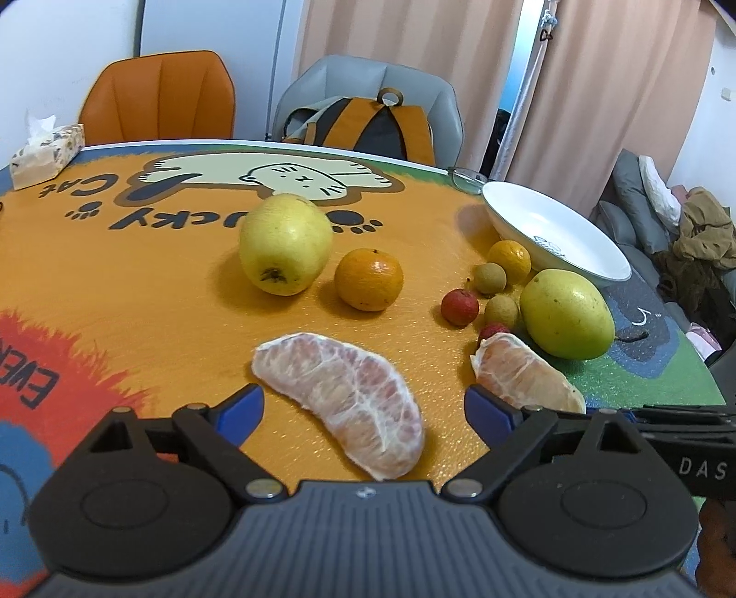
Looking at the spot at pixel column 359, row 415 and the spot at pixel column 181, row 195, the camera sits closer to the spot at pixel column 359, row 415.
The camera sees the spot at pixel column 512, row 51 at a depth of 115.3 centimetres.
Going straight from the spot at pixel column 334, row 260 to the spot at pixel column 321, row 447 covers 15.3 centimetres.
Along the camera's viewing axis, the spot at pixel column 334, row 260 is 26.4 centimetres out.
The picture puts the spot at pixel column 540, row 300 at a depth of 20.8 centimetres.
